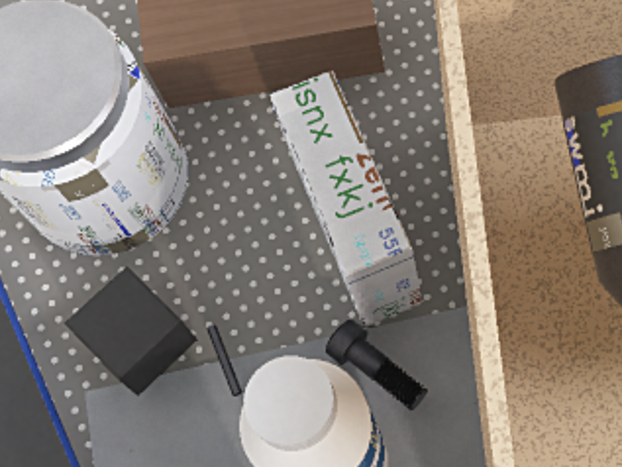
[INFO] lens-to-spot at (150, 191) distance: 583 mm
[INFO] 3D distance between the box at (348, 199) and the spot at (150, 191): 96 mm
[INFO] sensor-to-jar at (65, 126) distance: 521 mm
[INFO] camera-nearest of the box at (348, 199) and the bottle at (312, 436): the bottle
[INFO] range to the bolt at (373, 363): 572 mm
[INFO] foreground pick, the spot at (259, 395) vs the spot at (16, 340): the spot at (259, 395)
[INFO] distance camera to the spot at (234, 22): 599 mm
